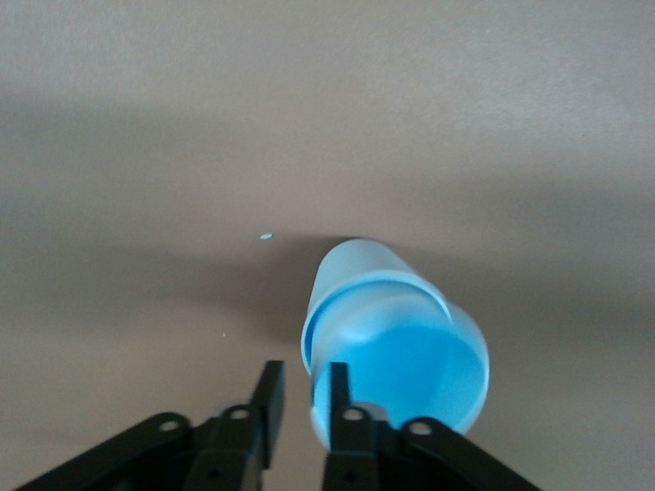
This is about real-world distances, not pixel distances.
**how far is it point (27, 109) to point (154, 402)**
0.213 m.

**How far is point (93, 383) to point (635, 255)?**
0.400 m.

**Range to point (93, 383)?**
0.290 m.

